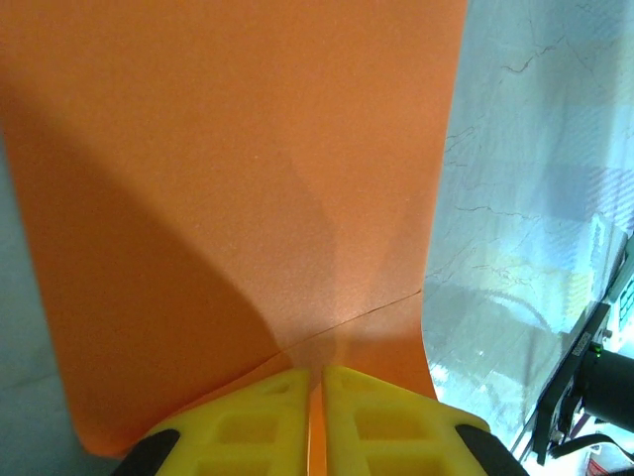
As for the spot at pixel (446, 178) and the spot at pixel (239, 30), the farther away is the spot at pixel (446, 178).
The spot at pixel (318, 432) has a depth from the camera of 4.0 inches.
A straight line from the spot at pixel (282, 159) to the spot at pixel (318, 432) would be 2.8 inches long.
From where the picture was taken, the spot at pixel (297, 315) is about 3.5 inches away.
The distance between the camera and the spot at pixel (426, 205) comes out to 4.6 inches.
